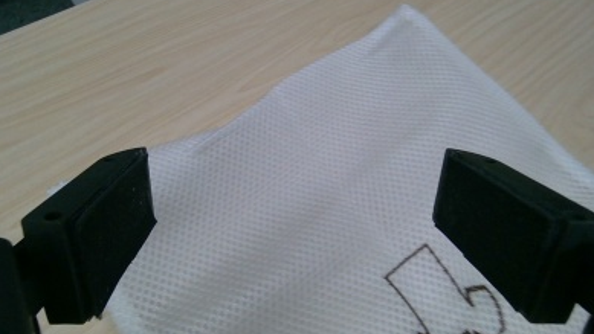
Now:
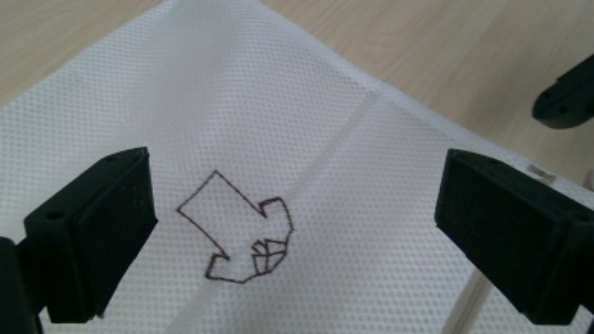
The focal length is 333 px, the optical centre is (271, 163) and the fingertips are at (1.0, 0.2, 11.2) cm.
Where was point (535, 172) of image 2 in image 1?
out of view
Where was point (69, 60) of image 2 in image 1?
[273, 87]
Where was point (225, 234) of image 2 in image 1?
[431, 314]
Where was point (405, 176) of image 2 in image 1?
out of view
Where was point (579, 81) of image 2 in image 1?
out of view
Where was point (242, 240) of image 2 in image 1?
[448, 325]
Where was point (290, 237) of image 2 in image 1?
out of view
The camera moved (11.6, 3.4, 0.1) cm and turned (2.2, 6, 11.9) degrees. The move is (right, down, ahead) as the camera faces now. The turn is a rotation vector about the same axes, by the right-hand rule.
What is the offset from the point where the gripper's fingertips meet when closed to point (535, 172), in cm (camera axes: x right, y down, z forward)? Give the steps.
Match in image 1: out of view, so can't triangulate
Depth by eye ~ 21.6 cm
Right of the camera ~ 17.3 cm
Down from the camera ~ 0.6 cm
Offset = (right, down, depth) - fingertips = (17.3, 0.6, 21.6) - (1.0, 0.2, 11.2) = (16.3, 0.4, 10.4) cm
Is that point where the fingertips would close? no
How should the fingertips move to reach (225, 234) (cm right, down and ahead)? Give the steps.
Match in image 1: (431, 314)
Lens distortion: small
Corrected for the turn = (431, 314) rotated by (-2.2, -6, -11.9) degrees = (420, 290)
Shift in x = 420 - 225 = 195 px
Pixels from centre = 420 - 271 = 149 px
Depth = (focal length * move right - pixels from centre * move ahead) / shift = (333 * 11.6 - 149 * 0.1) / 195 = (3862.8 - 14.9) / 195 = 3847.9 / 195 = 19.7 cm
Right of the camera = (x - centre x) * depth / focal length = (225 - 271) * 19.7 / 333 = -2.7 cm
Down from the camera = (y - centre y) * depth / focal length = (234 - 163) * 19.7 / 333 = 4.2 cm
Offset = (right, down, depth) - fingertips = (-2.7, 4.2, 19.7) - (1.0, 0.2, 11.2) = (-3.7, 4.0, 8.5) cm
Is that point where the fingertips would close? no
